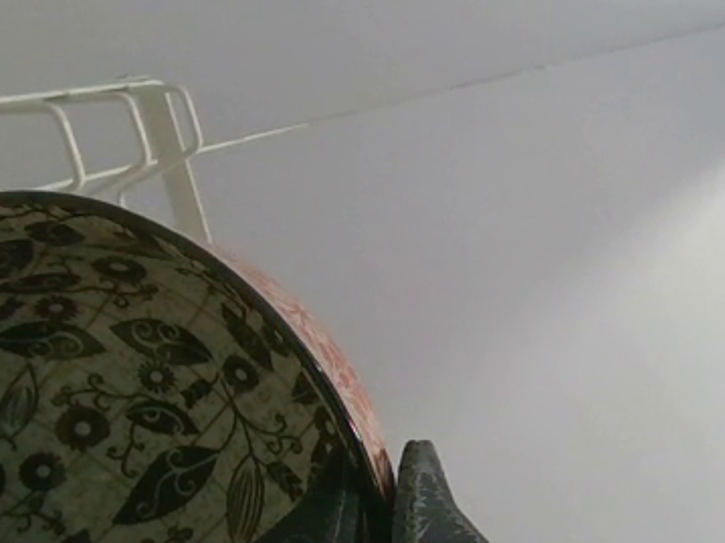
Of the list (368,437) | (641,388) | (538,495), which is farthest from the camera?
(641,388)

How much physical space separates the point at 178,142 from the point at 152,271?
0.208 meters

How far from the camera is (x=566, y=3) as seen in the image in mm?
659

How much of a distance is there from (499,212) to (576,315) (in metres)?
0.118

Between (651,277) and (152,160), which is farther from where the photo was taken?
(651,277)

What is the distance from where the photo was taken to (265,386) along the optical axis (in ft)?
0.499

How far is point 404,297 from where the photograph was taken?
2.213ft

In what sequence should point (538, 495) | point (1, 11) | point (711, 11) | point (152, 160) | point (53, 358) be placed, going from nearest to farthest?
point (53, 358)
point (152, 160)
point (1, 11)
point (538, 495)
point (711, 11)

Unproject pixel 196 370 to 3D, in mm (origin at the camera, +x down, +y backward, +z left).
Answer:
(20, -160, 33)

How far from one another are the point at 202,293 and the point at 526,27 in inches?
23.24

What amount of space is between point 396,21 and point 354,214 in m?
0.169

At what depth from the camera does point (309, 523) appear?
9.8cm

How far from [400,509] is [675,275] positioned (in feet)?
2.348

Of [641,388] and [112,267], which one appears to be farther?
[641,388]

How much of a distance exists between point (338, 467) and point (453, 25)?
1.816ft

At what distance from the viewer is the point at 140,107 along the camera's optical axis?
34.7cm

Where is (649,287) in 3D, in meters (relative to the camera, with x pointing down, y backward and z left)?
(0.015, -0.740, -0.277)

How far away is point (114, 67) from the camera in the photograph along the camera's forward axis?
519 mm

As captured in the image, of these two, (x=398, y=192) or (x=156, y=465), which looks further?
(x=398, y=192)

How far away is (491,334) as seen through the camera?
684 mm

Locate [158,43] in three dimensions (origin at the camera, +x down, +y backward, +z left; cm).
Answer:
(-14.1, -51.2, 12.6)

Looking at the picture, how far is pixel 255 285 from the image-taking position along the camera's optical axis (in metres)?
0.124

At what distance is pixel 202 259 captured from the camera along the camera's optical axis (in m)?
0.130
